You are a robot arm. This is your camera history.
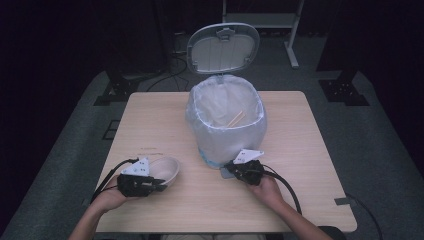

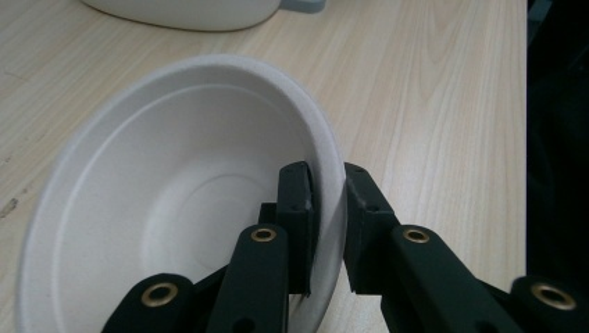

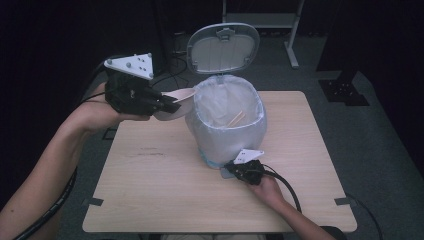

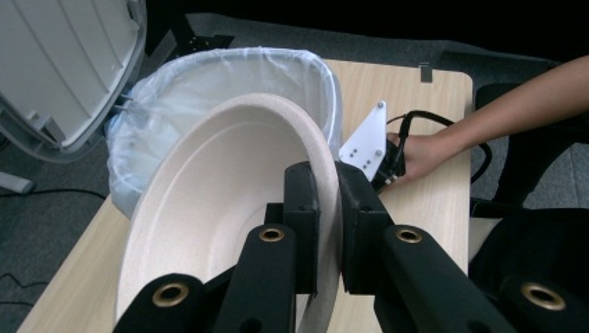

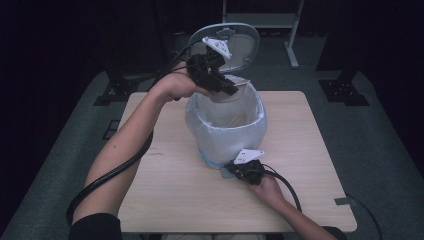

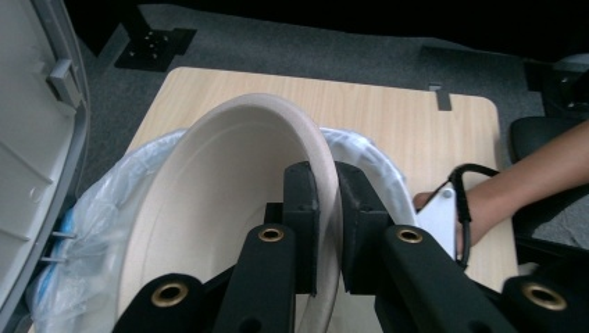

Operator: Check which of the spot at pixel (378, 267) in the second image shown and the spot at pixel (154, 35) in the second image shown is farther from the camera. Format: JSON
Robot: {"answer": "spot at pixel (154, 35) in the second image shown"}
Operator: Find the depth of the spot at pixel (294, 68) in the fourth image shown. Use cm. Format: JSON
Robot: {"answer_cm": 32}
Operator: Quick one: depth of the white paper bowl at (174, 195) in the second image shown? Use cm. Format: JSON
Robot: {"answer_cm": 16}
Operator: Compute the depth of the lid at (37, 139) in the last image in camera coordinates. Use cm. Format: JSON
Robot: {"answer_cm": 16}
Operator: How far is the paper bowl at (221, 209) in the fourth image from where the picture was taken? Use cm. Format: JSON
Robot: {"answer_cm": 19}
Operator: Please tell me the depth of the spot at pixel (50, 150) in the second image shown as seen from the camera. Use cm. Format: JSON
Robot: {"answer_cm": 17}
